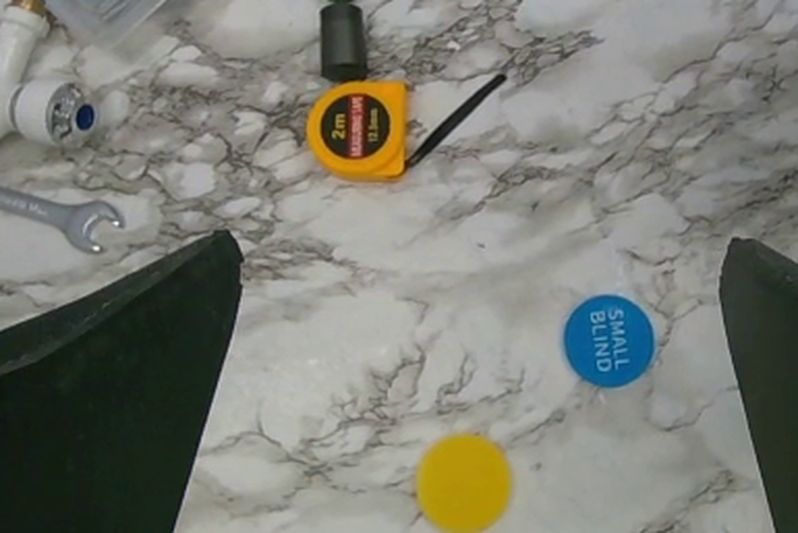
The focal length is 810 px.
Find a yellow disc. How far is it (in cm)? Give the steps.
Position in the image: (463, 478)
Endpoints: (417, 484), (510, 484)
Size in pixels = 510 - 417 = 93 px
Real size ~ 4.9 cm
Depth = focal length * real size / size in pixels = 810 * 4.9 / 93 = 42.7 cm
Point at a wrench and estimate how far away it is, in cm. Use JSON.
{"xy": [77, 220], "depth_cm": 46.2}
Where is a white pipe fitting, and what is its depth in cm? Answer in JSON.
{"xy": [48, 110], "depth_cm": 44.2}
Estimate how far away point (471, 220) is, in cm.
46.9
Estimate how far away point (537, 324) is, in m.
0.45
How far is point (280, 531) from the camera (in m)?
0.42
